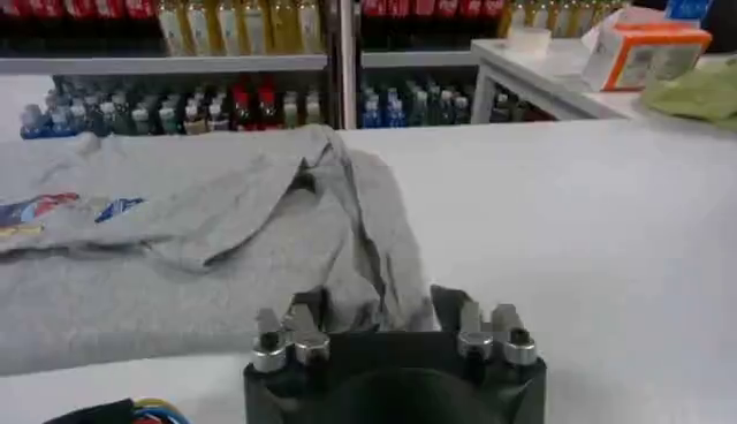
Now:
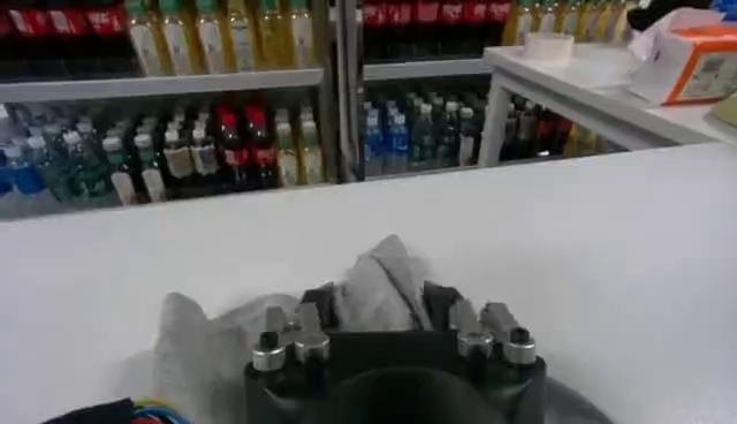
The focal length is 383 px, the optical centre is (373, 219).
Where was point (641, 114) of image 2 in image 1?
[580, 97]
